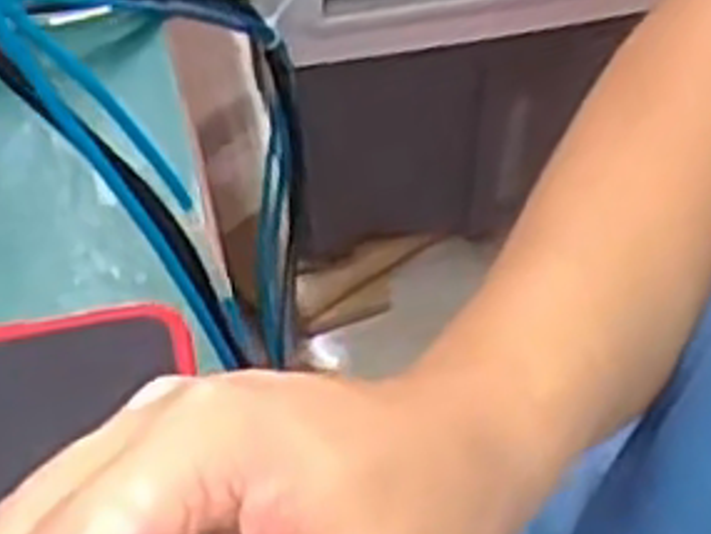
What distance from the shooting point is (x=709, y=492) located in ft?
1.258

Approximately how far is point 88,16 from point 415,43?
47.9 centimetres

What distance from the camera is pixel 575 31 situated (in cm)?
109.5

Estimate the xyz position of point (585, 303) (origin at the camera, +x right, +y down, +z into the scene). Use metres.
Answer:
(0.062, 0.010, 0.384)

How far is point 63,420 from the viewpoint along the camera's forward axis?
505 mm

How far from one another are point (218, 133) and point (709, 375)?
110.0 centimetres

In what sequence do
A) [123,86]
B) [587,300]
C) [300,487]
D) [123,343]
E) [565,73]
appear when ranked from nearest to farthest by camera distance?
[300,487] → [587,300] → [123,343] → [123,86] → [565,73]

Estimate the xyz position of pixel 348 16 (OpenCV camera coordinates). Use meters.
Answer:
(-0.005, -0.177, 1.006)

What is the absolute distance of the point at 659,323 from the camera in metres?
0.400

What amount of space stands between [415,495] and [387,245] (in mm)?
987

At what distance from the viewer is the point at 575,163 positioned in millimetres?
436

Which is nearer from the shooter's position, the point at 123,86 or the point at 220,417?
the point at 220,417

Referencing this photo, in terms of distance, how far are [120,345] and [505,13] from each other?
1.983 ft

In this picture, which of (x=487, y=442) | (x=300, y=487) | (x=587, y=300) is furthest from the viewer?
(x=587, y=300)

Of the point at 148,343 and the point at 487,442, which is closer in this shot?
the point at 487,442

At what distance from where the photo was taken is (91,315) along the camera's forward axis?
0.518m

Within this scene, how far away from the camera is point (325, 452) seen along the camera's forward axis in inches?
12.75

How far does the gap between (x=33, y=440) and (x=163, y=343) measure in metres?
0.057

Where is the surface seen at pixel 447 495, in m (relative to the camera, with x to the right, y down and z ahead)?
(0.022, 0.054, 0.336)

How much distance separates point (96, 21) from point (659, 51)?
249 millimetres

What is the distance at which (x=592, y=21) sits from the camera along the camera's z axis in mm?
1071

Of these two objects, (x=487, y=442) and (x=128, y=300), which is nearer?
(x=487, y=442)

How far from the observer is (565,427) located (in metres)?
0.366
